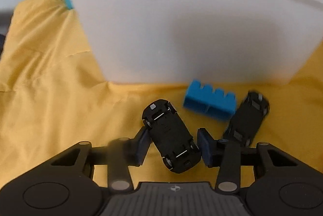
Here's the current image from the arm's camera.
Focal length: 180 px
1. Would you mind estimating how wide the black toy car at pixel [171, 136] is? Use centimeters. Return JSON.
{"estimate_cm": 2.8}
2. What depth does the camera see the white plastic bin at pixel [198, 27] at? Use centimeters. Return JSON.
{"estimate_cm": 13.2}
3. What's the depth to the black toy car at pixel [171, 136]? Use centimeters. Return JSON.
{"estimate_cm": 13.9}
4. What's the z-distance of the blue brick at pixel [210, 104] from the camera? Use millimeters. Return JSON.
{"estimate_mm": 167}
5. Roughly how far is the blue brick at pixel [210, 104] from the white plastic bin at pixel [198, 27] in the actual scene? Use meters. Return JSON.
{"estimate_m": 0.072}
